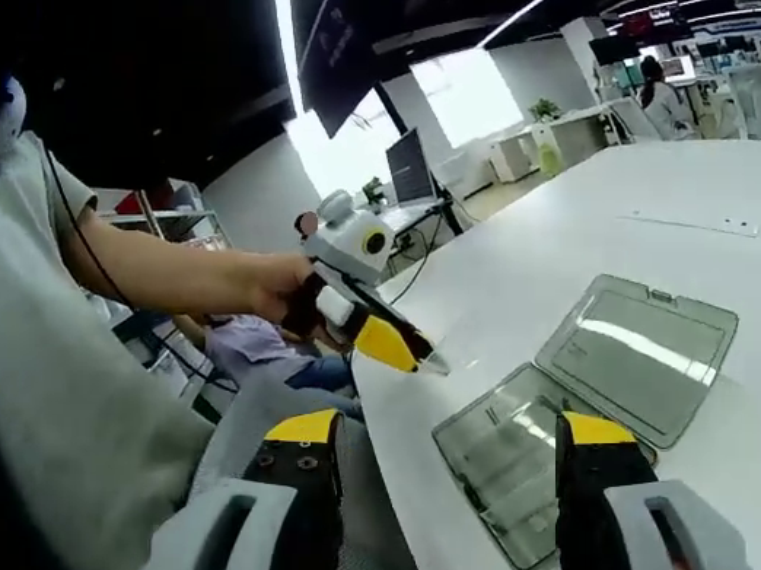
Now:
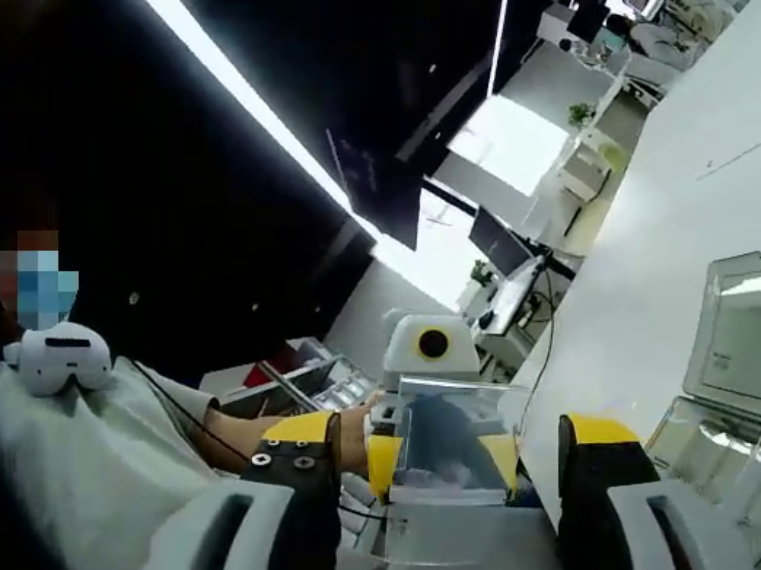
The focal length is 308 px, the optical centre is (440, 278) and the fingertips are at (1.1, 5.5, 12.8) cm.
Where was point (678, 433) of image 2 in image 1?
[519, 394]
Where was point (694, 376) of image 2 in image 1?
[549, 354]
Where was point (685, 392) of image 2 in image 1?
[536, 363]
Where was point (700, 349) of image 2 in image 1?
[562, 334]
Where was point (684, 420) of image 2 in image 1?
[530, 383]
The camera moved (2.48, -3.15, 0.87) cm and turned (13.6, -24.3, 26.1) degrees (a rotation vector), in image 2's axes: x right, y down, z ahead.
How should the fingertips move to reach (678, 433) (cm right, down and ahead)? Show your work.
Match in image 1: (519, 394)
Lens distortion: too large to triangulate
Depth: about 18.3 cm
Right of the camera: about 21.0 cm
Down from the camera: about 13.7 cm
From the fingertips = (right, down, depth) - fingertips = (21.0, 13.7, 18.3) - (1.1, 5.5, 12.8) = (19.9, 8.2, 5.5) cm
Is that point where the fingertips would close? no
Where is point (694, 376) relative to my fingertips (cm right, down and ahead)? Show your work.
Match in image 1: (549, 354)
Lens distortion: too large to triangulate
Depth: about 18.5 cm
Right of the camera: about 21.7 cm
Down from the camera: about 8.4 cm
From the fingertips = (right, down, depth) - fingertips = (21.7, 8.4, 18.5) - (1.1, 5.5, 12.8) = (20.6, 2.9, 5.7) cm
Is that point where the fingertips would close? no
